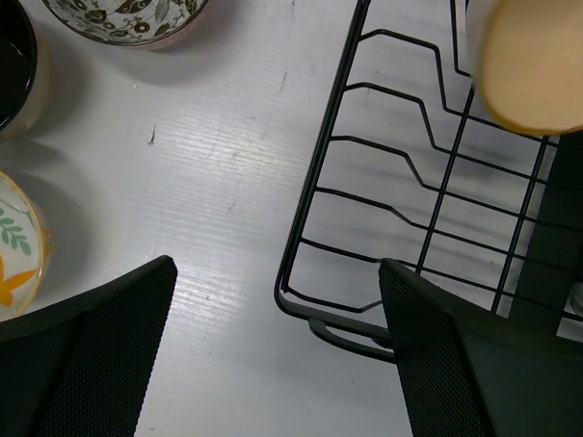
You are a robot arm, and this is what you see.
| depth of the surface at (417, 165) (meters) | 0.29 |
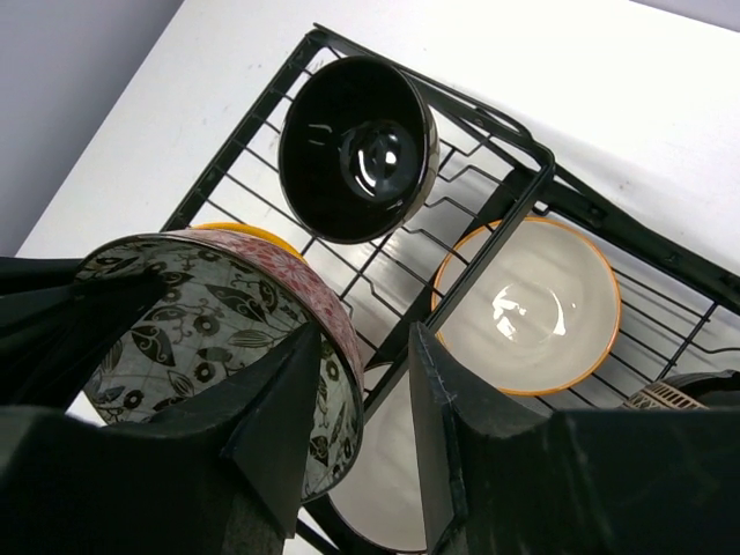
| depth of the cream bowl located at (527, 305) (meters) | 0.32 |
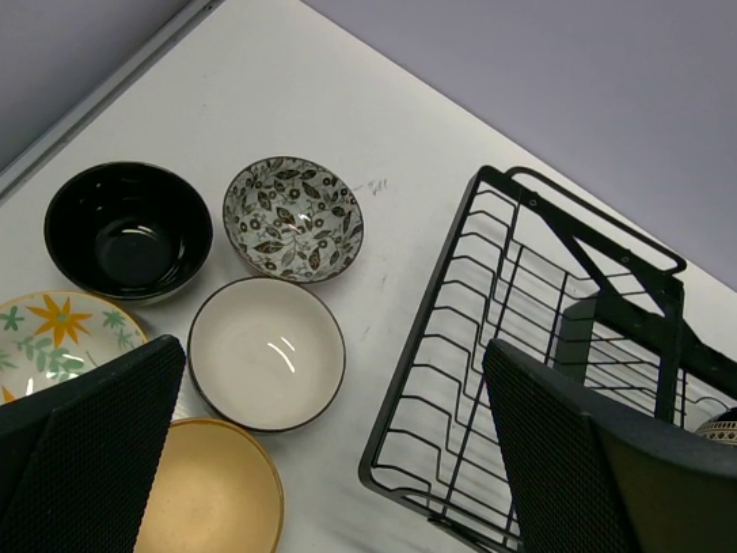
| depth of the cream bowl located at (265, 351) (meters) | 0.42 |
